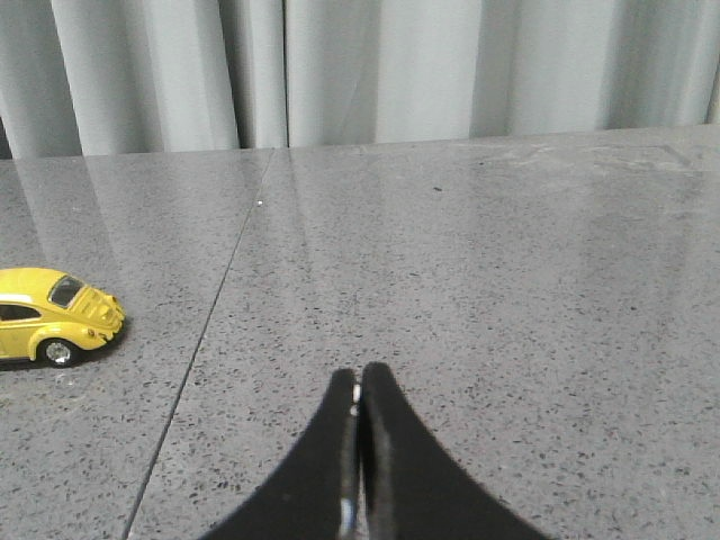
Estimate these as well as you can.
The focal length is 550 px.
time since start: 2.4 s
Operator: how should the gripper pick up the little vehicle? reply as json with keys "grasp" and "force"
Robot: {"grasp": "close on both sides of the body", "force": "gentle"}
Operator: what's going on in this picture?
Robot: a yellow toy car sits at the left on a speckled grey surface with a pale pleated backdrop behind it, and the dark tip of a gripper pokes in from the bottom.
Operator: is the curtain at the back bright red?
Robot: no, the curtain-like backdrop is a pale grey or white.
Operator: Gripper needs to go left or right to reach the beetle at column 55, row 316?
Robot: left
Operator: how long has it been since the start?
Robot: 2.4 seconds
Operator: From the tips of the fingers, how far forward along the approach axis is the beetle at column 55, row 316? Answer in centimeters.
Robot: 14.6
